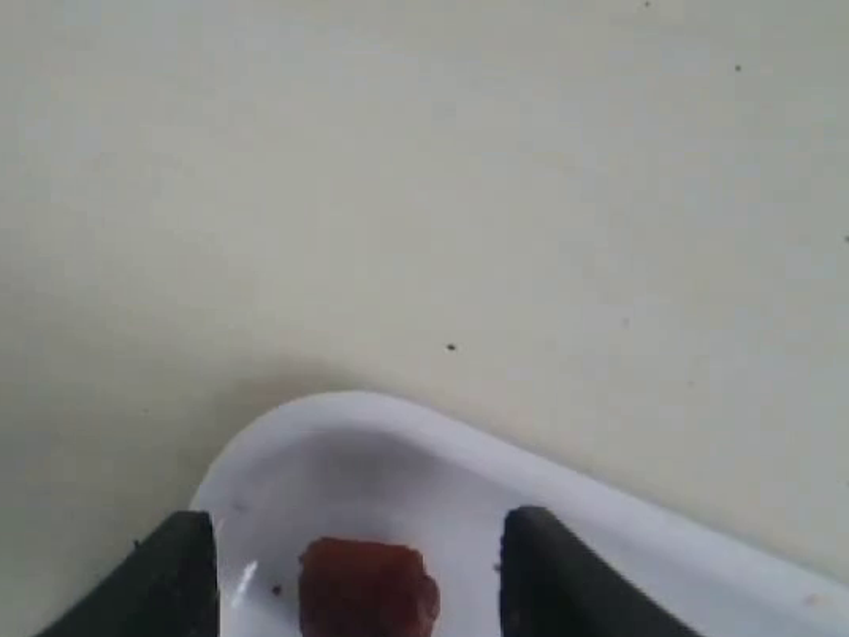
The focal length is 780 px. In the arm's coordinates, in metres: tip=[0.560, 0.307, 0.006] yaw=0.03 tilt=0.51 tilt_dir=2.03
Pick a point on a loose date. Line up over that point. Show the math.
Loose date: pixel (368, 609)
Going straight down, the gripper lands at: (374, 558)
Offset right in the image: about -0.001 m
Offset up in the image: about -0.008 m
Image right, in the arm's axes = (cos(yaw), sin(yaw)) = (cos(0.03), sin(0.03)) = (1.000, 0.030)
Image up, in the arm's axes = (-sin(yaw), cos(yaw)) = (-0.030, 1.000)
Move = offset right * image right + offset up * image up = -0.001 * (1.000, 0.030) + (-0.008) * (-0.030, 1.000) = (-0.001, -0.008) m
Target = tip + move = (0.560, 0.307) + (-0.001, -0.008) = (0.559, 0.299) m
Distance to move = sqrt((-0.001)^2 + (-0.008)^2) = 0.008 m
Lined up before moving (within 0.02 m)? 0.008 < 0.02, so yes
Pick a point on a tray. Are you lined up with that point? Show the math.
Tray: pixel (325, 427)
Going straight down, the gripper lands at: (374, 558)
Offset right in the image: about -0.012 m
Offset up in the image: about 0.021 m
Image right, in the arm's axes = (cos(yaw), sin(yaw)) = (cos(0.03), sin(0.03)) = (1.000, 0.030)
Image up, in the arm's axes = (-sin(yaw), cos(yaw)) = (-0.030, 1.000)
Move = offset right * image right + offset up * image up = -0.012 * (1.000, 0.030) + 0.021 * (-0.030, 1.000) = (-0.013, 0.021) m
Target = tip + move = (0.560, 0.307) + (-0.013, 0.021) = (0.547, 0.328) m
Distance to move = sqrt((-0.013)^2 + 0.021^2) = 0.025 m
Lined up (within 0.02 m)? 0.025 >= 0.02, so no
